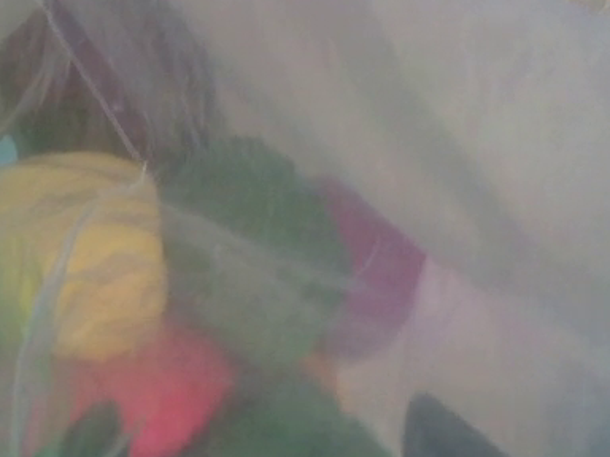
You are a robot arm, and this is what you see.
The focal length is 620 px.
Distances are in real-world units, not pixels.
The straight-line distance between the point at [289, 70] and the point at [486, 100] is 127 mm.
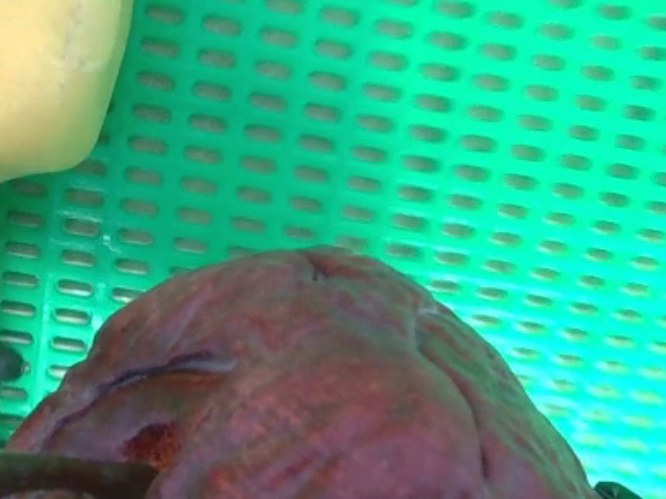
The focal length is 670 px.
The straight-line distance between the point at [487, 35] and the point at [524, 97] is 16 mm.
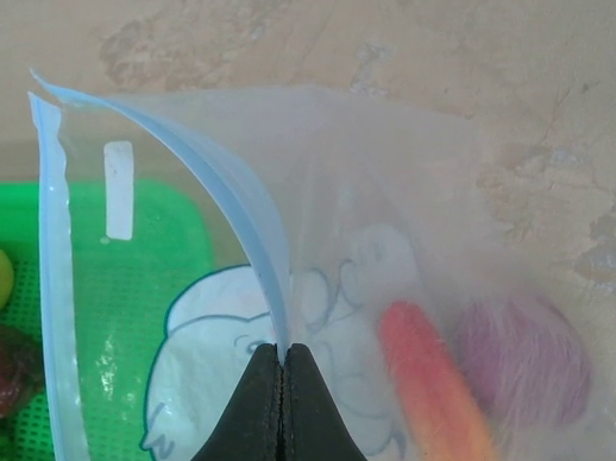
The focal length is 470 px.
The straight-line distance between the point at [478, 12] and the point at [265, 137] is 203 mm.
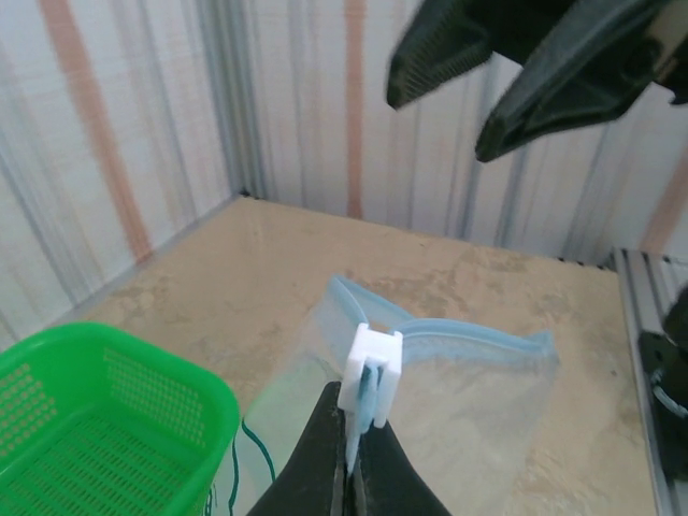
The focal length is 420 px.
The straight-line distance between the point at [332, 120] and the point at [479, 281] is 402 mm.
